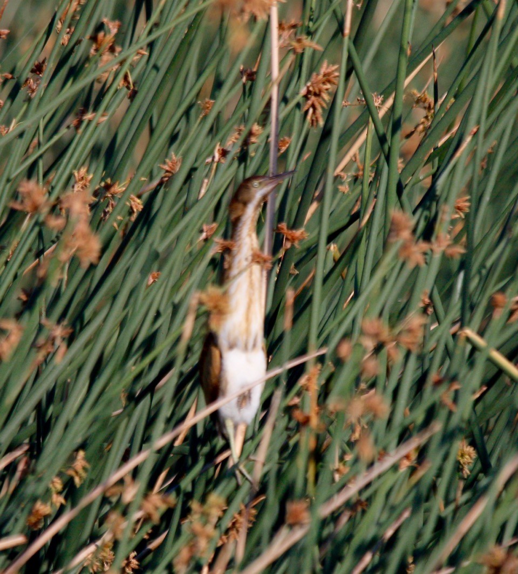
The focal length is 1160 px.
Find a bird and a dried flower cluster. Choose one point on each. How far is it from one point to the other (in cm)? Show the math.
Bird: pixel (240, 320), depth ~ 119.3 cm
Dried flower cluster: pixel (79, 229), depth ~ 89.3 cm
Offset in the image plane ~ 14.3 cm
Depth offset = 119.3 - 89.3 = 30.0 cm
Total distance = sqrt(offset in the image plane**2 + depth offset**2) = sqrt(14.3**2 + 30.0**2) = 33.2 cm
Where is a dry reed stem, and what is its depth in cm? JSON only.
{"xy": [258, 471], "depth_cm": 97.8}
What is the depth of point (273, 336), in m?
1.253
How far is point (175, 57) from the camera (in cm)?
120.8
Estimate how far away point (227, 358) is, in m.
1.203
